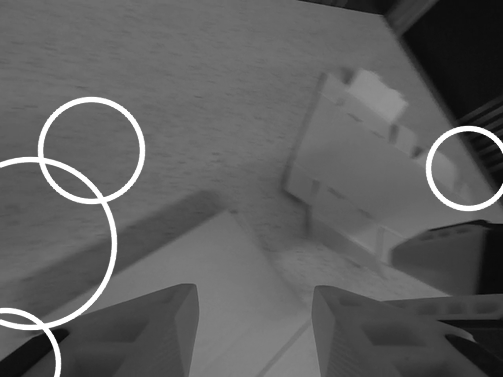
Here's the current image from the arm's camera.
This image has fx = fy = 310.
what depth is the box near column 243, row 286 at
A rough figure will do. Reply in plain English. Estimated at 9 inches.
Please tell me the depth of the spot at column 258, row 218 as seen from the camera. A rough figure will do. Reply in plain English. Depth: 12 inches.
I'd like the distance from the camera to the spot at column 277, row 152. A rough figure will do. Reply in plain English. Maybe 14 inches.
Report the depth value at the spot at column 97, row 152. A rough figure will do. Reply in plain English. Close to 10 inches.
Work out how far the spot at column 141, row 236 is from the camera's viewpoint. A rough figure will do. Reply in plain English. Its depth is about 10 inches.
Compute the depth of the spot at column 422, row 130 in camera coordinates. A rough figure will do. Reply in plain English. Close to 20 inches.
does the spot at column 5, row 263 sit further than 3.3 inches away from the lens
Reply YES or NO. YES
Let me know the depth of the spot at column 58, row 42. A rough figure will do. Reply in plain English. 11 inches.
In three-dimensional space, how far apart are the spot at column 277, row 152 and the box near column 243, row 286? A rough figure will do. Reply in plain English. It's about 7 inches.
